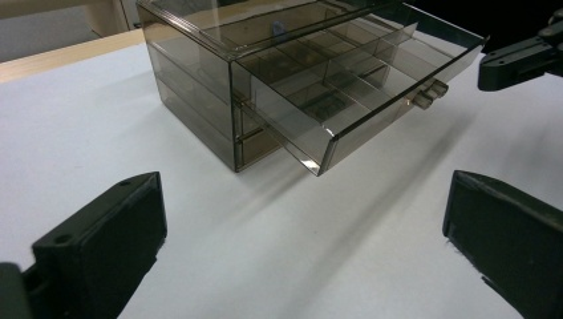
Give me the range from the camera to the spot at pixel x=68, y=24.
1828 millimetres

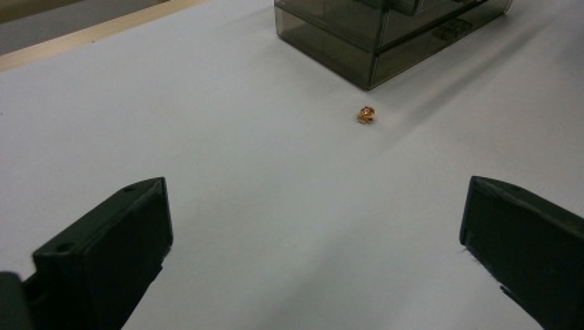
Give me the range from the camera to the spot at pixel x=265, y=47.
316 millimetres

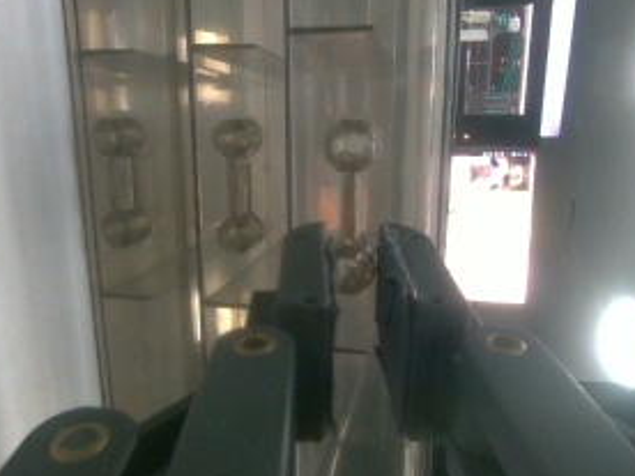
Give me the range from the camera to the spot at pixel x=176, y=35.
113 millimetres

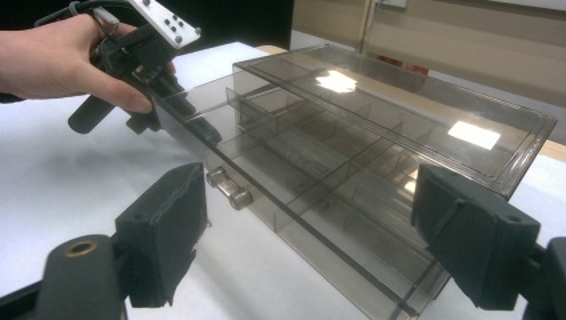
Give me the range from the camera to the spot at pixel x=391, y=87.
268 millimetres

